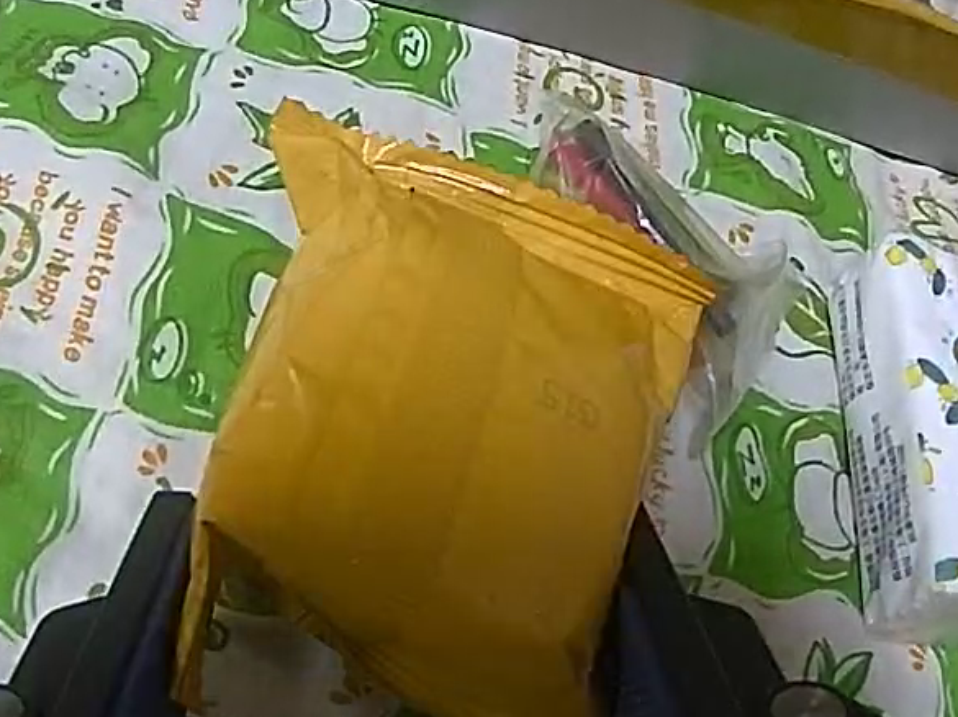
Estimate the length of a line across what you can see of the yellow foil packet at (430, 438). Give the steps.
Real span ≈ 4.6 cm
Edges: (229, 400), (643, 479)
Span in pixels = sqrt((643 - 229)^2 + (479 - 400)^2) = 421 px
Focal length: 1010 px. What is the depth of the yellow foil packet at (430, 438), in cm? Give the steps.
Depth = focal length * real span / span in pixels = 1010 * 4.6 / 421 = 11.0 cm
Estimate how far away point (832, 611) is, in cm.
14.8
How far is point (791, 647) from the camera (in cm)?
14.3
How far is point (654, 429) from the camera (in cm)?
11.5
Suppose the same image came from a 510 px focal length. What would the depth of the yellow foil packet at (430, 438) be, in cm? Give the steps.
Depth = focal length * real span / span in pixels = 510 * 4.6 / 421 = 5.6 cm
